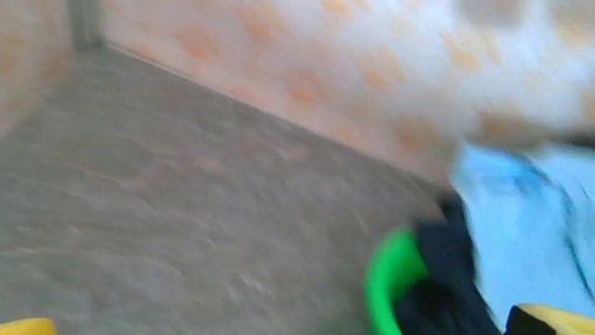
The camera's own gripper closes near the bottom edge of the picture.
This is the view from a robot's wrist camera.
### From the jaws, how far left or right is the blue cloth @ (x=557, y=214) (centimetres)? Answer in a sentence.
It's 23.3 cm to the right.

### What advance is still needed to bring the fingertips level with the blue cloth @ (x=557, y=214) (centimetres)? Tell me briefly.
Still 25.4 cm.

### Is the green basket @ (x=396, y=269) less than 18 cm from the gripper's fingertips?
No

